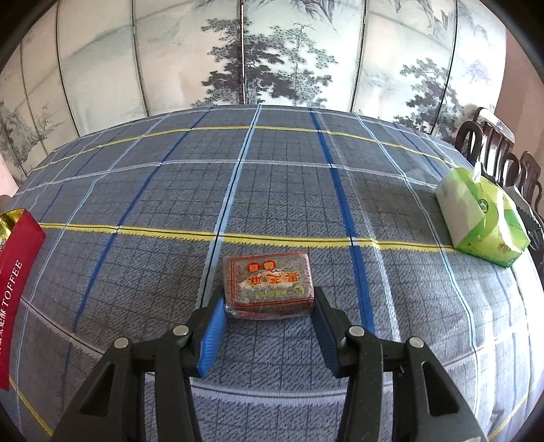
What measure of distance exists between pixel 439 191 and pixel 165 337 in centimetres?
29.4

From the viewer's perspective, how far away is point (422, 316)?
0.364ft

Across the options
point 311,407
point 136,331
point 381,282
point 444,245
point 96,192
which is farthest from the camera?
point 96,192

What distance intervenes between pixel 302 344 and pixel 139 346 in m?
0.085

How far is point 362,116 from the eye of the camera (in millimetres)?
377

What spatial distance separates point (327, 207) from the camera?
0.179 m

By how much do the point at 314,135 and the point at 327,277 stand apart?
0.232 m

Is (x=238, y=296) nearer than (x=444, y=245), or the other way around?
(x=238, y=296)

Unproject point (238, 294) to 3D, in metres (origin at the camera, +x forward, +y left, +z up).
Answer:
(0.105, 0.015, -0.031)

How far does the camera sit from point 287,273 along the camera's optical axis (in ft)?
0.364

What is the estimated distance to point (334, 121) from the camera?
1.080 ft

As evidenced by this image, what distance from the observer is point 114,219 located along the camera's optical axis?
0.552 ft

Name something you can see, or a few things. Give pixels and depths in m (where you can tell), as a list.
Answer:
- green tissue pack [482,221]
- painted folding screen [272,51]
- brown sesame snack block [268,284]: 0.107 m

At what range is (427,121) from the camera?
0.730 m

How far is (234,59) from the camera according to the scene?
0.595 metres

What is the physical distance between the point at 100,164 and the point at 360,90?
991mm

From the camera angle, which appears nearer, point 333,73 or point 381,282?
point 381,282

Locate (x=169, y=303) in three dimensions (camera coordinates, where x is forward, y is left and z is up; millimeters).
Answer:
(121, 64, -45)
